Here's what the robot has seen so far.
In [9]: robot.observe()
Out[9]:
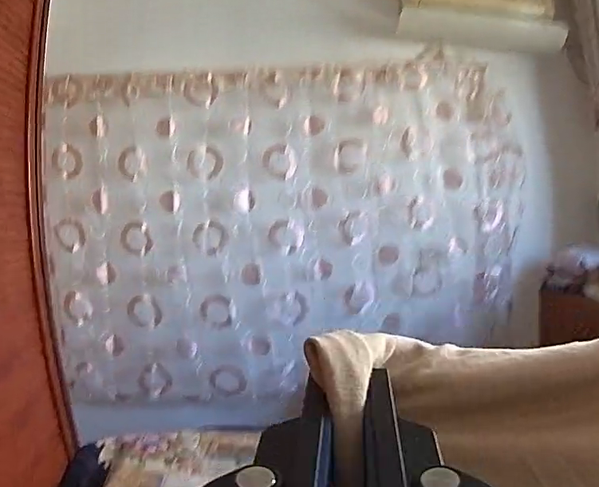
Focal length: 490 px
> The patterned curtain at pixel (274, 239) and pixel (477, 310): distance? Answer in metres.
0.96
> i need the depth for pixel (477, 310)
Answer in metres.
2.12
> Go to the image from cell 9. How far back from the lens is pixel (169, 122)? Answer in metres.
1.93
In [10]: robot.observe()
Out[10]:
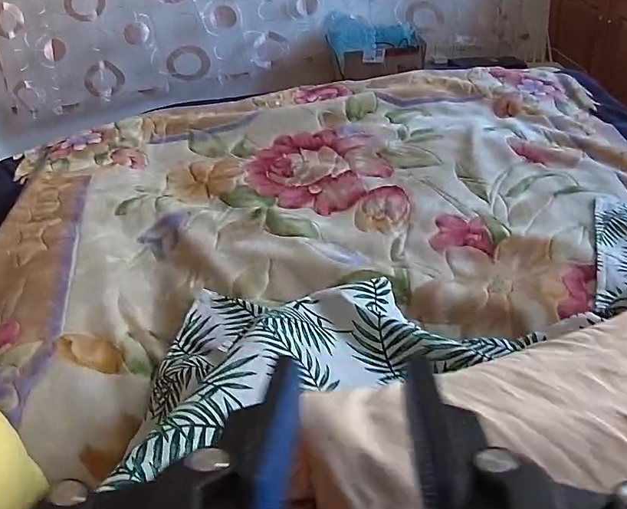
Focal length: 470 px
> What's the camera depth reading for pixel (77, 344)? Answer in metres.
0.48
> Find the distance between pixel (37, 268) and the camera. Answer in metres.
0.58
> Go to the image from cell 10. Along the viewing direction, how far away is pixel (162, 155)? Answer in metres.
0.86
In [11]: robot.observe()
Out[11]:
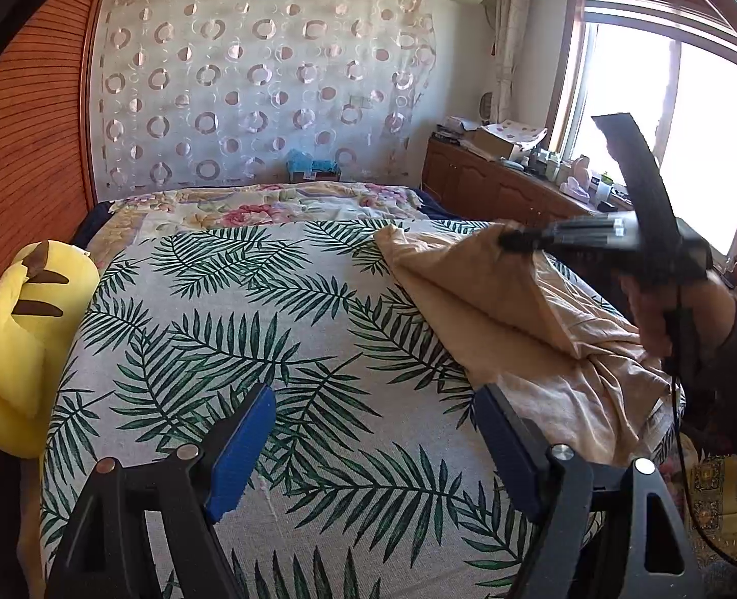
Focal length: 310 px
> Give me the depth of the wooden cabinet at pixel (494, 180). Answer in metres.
1.61
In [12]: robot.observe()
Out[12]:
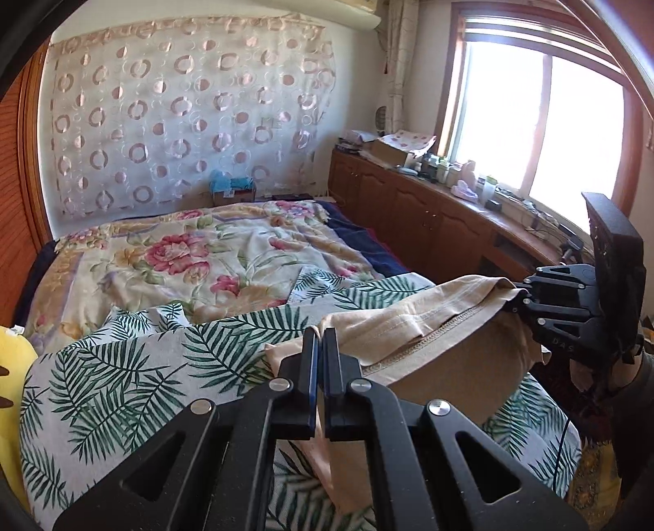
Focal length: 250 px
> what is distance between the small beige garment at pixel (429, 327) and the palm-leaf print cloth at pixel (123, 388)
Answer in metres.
0.28
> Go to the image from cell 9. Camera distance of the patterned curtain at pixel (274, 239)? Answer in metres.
2.01
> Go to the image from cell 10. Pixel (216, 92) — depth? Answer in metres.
1.64
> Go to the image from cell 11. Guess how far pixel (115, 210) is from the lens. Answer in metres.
0.83
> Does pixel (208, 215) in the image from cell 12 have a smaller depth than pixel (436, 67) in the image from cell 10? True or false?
True
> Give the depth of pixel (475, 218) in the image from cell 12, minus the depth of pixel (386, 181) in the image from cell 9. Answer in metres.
-0.96
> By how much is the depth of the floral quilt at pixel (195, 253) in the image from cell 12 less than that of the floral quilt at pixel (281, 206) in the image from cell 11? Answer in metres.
0.28
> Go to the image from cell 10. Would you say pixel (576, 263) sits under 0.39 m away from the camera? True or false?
False
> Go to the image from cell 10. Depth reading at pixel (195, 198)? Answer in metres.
0.75
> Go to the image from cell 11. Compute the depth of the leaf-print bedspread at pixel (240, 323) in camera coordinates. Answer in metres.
0.25
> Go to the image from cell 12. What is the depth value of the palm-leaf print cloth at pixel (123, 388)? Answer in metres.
0.18
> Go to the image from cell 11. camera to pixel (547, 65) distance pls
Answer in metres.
1.38
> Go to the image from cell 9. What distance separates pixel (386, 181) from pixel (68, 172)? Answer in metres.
1.33
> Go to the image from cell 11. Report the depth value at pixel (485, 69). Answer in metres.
1.79
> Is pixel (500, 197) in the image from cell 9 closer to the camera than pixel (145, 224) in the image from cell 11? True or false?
False
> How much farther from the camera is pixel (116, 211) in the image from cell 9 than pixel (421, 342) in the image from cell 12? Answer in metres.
1.77
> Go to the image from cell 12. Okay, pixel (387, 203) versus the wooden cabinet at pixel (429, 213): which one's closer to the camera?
wooden cabinet at pixel (429, 213)
